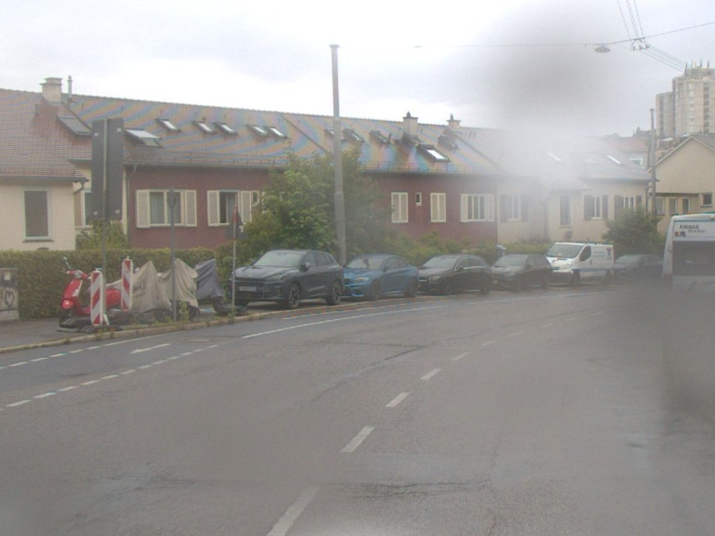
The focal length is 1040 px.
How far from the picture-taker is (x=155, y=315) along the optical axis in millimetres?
24389

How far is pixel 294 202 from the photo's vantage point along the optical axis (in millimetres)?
38754

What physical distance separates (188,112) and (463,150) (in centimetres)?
1694

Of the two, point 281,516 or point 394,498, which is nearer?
point 281,516

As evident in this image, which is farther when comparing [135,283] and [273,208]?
[273,208]

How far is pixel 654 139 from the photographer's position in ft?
194

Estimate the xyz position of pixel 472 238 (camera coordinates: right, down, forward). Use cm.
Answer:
(521, -127, 4722)

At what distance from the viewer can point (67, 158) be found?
1584 inches

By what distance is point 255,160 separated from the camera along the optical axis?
46.5 meters

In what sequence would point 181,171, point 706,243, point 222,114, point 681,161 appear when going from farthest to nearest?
point 681,161, point 222,114, point 181,171, point 706,243

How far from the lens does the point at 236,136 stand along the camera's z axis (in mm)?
48222

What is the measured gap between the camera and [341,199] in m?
37.8

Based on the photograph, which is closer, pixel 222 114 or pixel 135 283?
pixel 135 283

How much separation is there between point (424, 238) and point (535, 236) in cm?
1342

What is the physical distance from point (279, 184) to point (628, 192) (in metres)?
32.2

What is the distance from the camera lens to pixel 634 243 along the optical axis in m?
58.5

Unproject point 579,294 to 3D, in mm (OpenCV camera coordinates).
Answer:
(9296, 1054, 43052)

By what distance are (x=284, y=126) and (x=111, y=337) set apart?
31.4m

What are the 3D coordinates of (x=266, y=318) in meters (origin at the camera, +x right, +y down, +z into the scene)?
(-2.32, 1.25, 27.05)

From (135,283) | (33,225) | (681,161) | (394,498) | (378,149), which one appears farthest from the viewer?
(681,161)

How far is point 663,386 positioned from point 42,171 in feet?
94.2

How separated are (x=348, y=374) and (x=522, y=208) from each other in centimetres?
4481

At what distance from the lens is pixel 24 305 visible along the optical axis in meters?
24.4
